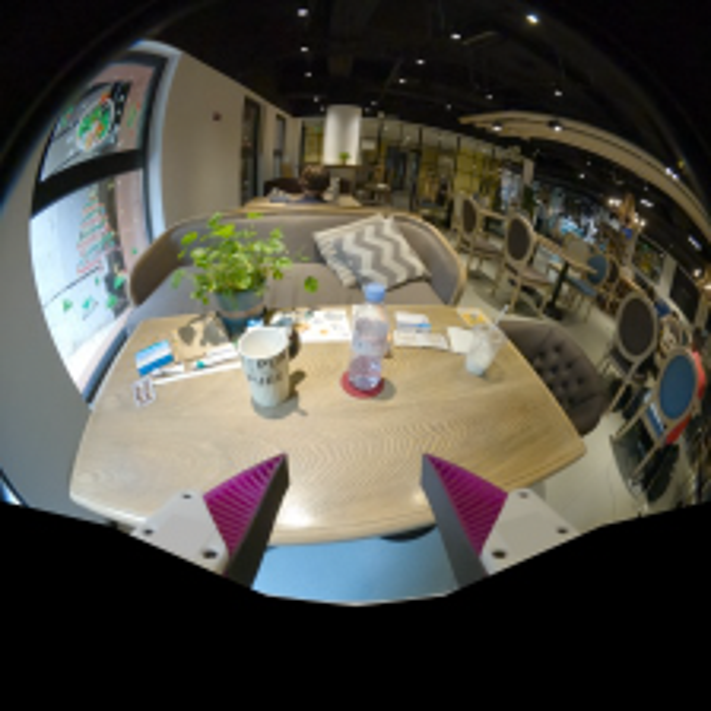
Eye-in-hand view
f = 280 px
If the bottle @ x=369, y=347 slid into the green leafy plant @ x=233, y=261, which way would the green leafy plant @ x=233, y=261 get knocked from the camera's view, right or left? left
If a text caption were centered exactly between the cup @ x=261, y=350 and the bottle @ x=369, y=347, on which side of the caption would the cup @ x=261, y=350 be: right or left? left
